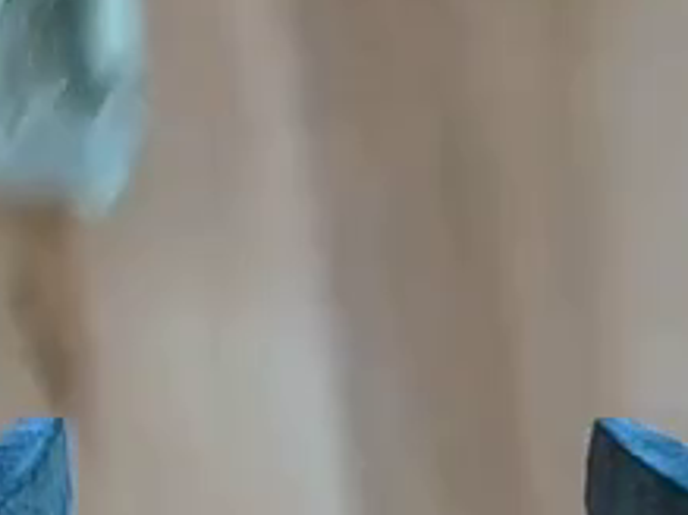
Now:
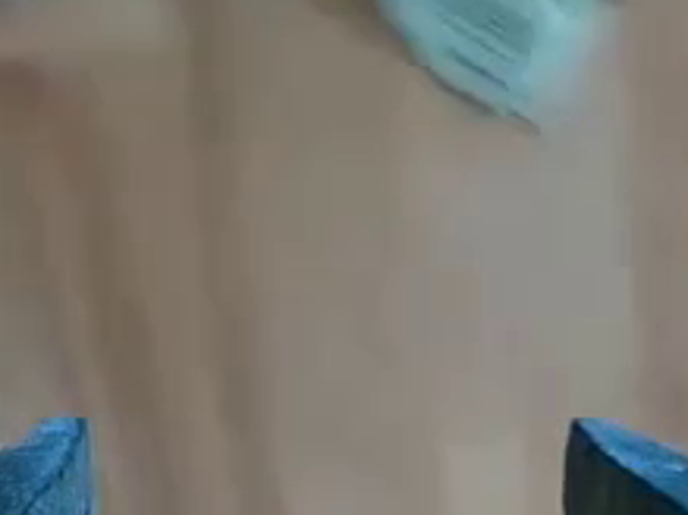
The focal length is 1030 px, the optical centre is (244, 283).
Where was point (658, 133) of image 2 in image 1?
out of view
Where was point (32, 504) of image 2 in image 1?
on the gripper
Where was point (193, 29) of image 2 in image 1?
out of view
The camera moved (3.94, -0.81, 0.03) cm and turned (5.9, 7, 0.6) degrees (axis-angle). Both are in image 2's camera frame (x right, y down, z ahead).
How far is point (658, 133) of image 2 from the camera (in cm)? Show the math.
Match in image 1: out of view, so can't triangulate
Depth by eye ≈ 20.6 cm
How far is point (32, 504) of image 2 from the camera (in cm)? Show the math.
Match in image 1: it moves with the camera, so can't triangulate
Depth by eye ≈ 8.5 cm
